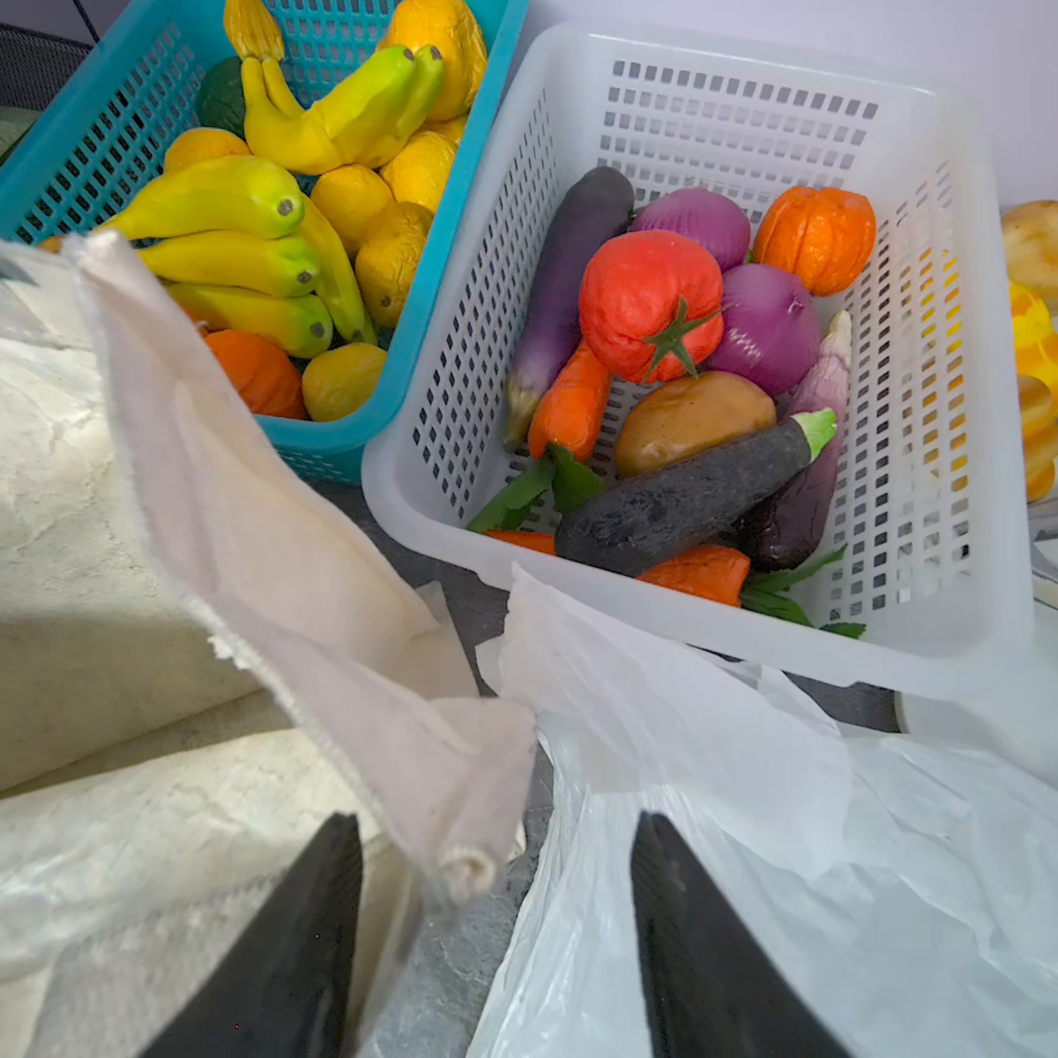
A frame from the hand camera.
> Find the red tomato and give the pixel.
column 648, row 302
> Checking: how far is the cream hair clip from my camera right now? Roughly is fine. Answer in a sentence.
I can't tell, because I don't see any cream hair clip.
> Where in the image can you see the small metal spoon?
I'd need a view that shows the small metal spoon, and this one doesn't.
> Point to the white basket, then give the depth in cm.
column 968, row 384, 27cm
